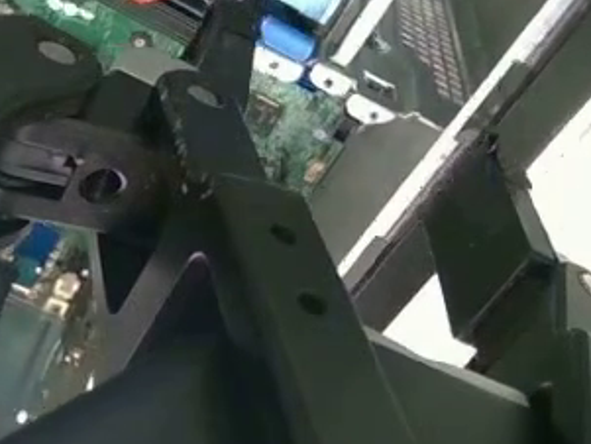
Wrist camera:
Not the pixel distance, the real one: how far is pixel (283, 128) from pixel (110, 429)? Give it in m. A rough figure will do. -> 0.36 m
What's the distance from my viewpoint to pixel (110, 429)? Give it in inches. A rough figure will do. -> 3 in
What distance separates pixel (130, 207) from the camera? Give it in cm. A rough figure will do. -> 10 cm
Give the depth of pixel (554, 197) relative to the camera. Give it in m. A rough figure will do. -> 0.46 m
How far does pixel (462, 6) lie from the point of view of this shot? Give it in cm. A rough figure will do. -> 35 cm
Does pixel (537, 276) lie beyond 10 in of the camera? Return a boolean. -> False
